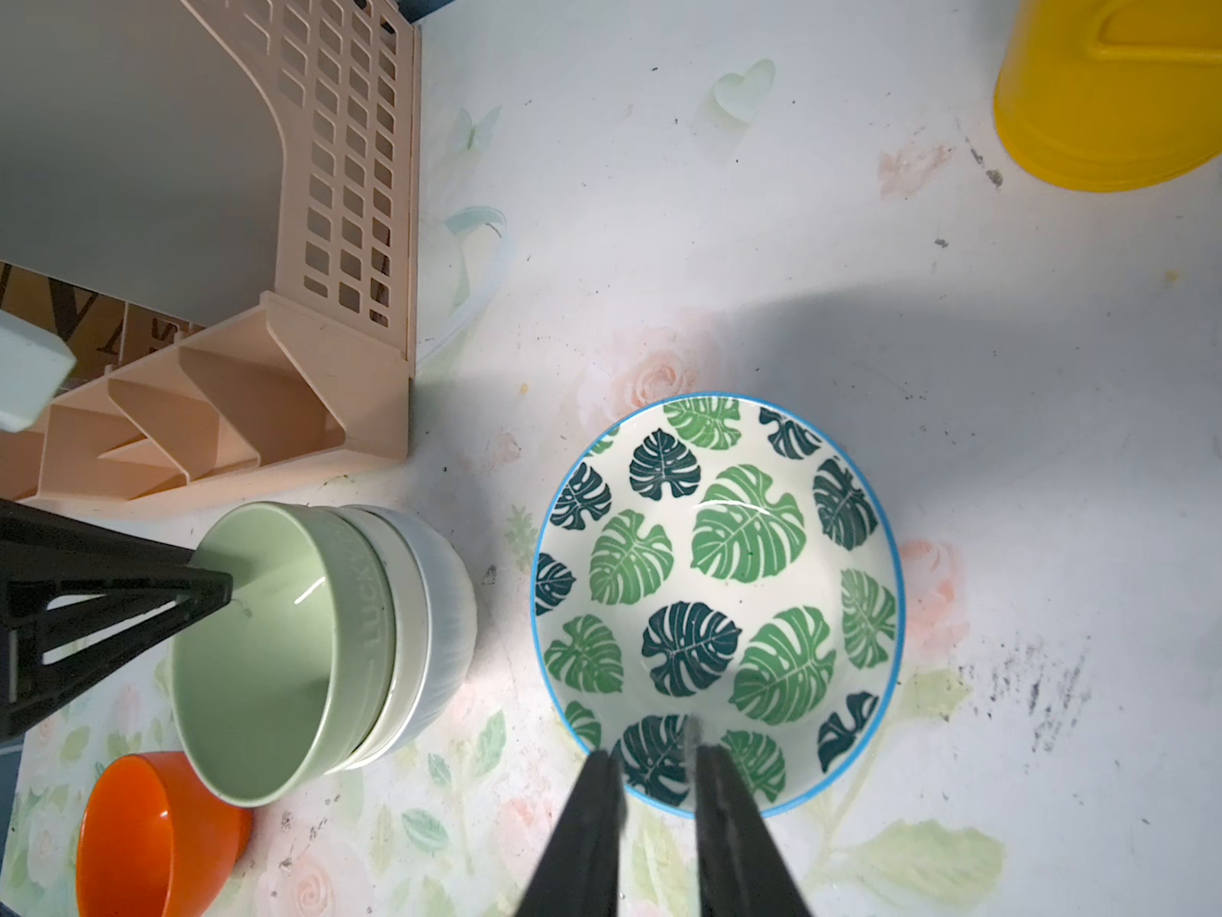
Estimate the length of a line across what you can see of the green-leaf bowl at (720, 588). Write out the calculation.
True size ≈ 12.4 cm
Edge pixels: (524, 605), (906, 605)
Size in pixels = 906 − 524 = 382 px
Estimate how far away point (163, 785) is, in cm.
30.8
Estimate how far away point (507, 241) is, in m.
0.340
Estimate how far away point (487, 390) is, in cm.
32.7
